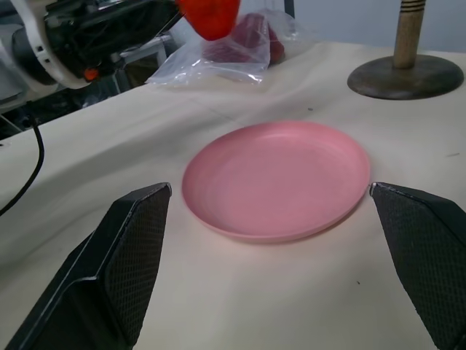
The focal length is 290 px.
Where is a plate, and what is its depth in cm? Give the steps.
Location: (276, 179)
Endpoints: (182, 191), (369, 172)
Span in pixels = √((369 − 182)² + (191 − 172)²) = 188 px
Actual span ≈ 18.9 cm
Depth = focal length × actual span / span in pixels = 290 × 18.9 / 188 = 29.2 cm
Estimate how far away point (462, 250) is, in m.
0.061
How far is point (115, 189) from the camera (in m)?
0.369
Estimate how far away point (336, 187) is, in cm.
28.6
